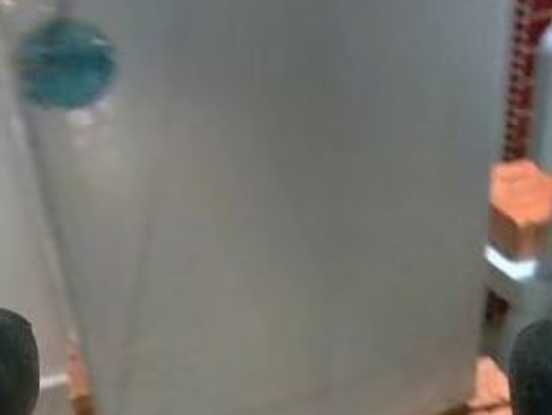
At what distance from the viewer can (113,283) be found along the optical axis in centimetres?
65.2

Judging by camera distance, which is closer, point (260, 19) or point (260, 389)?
point (260, 19)

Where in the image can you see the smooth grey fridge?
(253, 176)

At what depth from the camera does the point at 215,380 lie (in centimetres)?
73.6

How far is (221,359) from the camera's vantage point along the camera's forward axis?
73.1 centimetres

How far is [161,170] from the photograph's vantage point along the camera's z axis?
628 mm

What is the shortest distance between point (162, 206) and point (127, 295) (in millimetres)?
87

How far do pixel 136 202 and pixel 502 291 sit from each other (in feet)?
1.94

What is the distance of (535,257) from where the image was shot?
1.00 m

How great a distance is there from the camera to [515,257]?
102.7 centimetres

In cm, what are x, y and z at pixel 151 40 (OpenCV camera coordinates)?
(-9.4, -12.4, 58.7)

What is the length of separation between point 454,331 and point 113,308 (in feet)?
1.28

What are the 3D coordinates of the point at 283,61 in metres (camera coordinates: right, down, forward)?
(0.005, -0.116, 0.636)

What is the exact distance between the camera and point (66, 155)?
594 mm

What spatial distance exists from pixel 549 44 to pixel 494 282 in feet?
1.13

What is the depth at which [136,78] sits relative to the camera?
59.3 cm

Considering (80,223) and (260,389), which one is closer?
(80,223)
